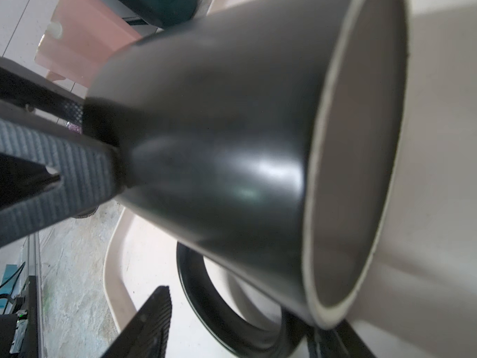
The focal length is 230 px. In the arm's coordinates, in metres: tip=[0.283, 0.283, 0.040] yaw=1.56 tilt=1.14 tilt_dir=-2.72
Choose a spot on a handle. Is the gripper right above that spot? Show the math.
Handle: at (199, 298)
Going straight down, the gripper lands at: (266, 300)
Error right in the image ≈ -0.022 m
Error up in the image ≈ 0.001 m
Image right, in the arm's axes = (cos(yaw), sin(yaw)) = (cos(1.56), sin(1.56)) = (0.011, 1.000)
Image up, in the arm's axes = (-sin(yaw), cos(yaw)) = (-1.000, 0.011)
Move = error right × image right + error up × image up = -0.022 × (0.011, 1.000) + 0.001 × (-1.000, 0.011) = (-0.001, -0.022) m
New position = tip + move = (0.283, 0.283) + (-0.001, -0.022) = (0.282, 0.261) m
Length of the move = √((-0.001)² + (-0.022)²) = 0.022 m
Lined up (within 0.02 m)? 0.022 ≥ 0.02, so no
